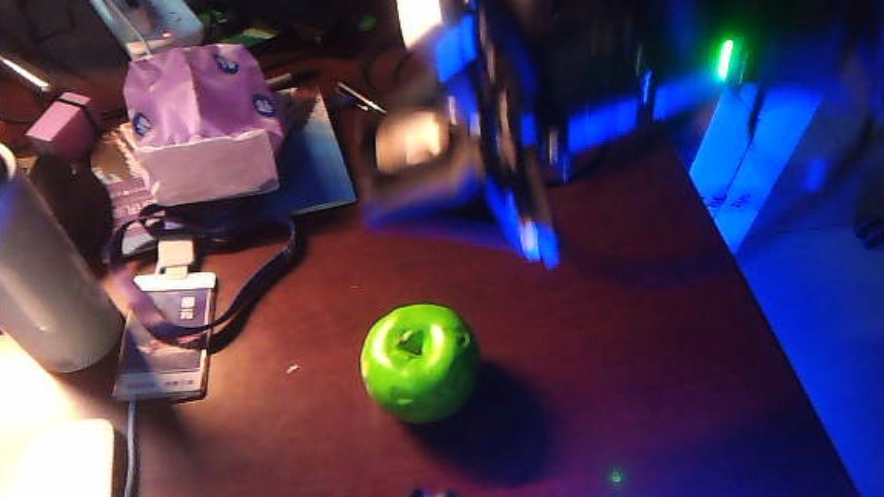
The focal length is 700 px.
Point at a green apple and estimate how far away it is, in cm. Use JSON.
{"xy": [419, 359], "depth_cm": 46.3}
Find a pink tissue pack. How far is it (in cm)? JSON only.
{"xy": [204, 113], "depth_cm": 55.3}
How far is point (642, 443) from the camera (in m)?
0.509
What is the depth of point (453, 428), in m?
0.506
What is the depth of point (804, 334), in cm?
147.3
